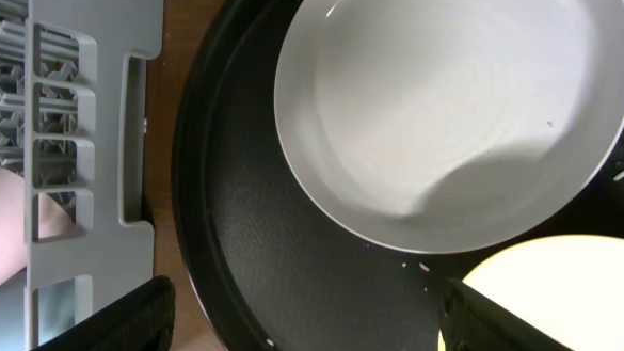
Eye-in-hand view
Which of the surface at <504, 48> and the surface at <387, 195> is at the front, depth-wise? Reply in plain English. The surface at <504, 48> is closer.
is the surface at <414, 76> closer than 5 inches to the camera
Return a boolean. False
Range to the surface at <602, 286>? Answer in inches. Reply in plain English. I'd estimate 6.9 inches.
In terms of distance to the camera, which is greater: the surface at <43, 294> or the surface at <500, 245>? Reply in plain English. The surface at <43, 294>, by depth.
